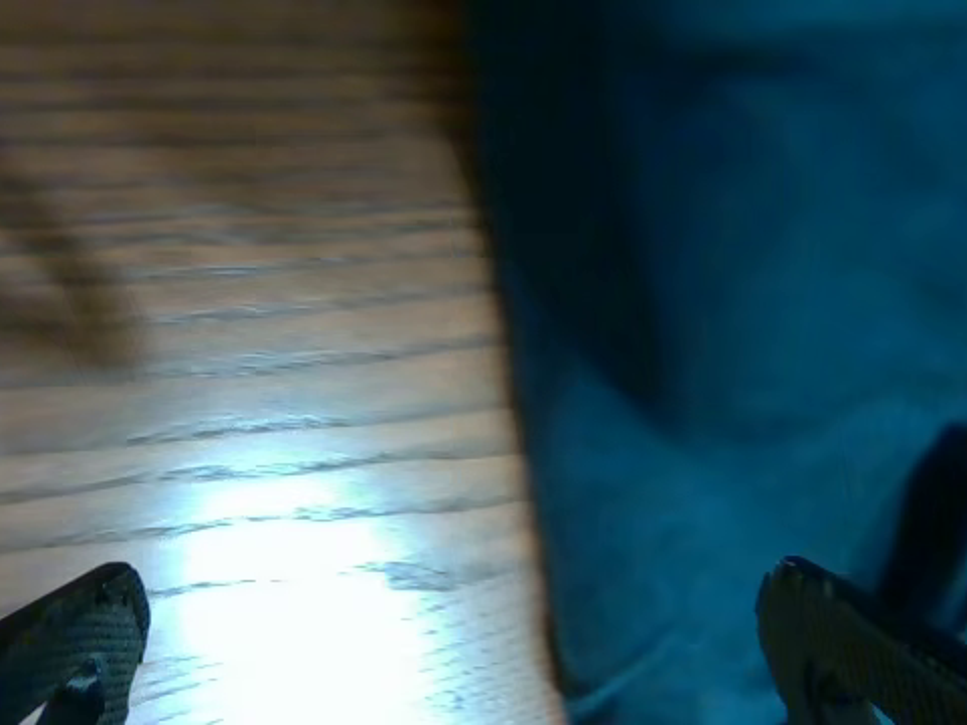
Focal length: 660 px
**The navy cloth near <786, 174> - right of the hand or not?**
yep

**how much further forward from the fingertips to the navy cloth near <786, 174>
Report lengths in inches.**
roughly 3.7 in

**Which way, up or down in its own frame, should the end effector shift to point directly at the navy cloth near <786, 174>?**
up

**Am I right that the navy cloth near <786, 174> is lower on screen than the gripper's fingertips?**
nope

